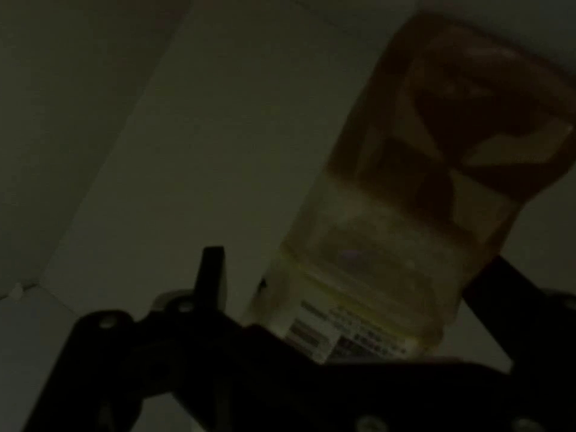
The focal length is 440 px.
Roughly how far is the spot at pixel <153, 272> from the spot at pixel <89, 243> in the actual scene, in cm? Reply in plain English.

roughly 7 centimetres

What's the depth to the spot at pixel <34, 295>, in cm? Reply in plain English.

Somewhere near 40 centimetres.

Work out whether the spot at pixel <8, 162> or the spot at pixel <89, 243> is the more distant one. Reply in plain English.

The spot at pixel <89, 243>, by depth.

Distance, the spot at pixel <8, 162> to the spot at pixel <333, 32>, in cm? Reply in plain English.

It's about 25 centimetres.

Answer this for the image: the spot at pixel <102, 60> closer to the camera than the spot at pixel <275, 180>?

yes

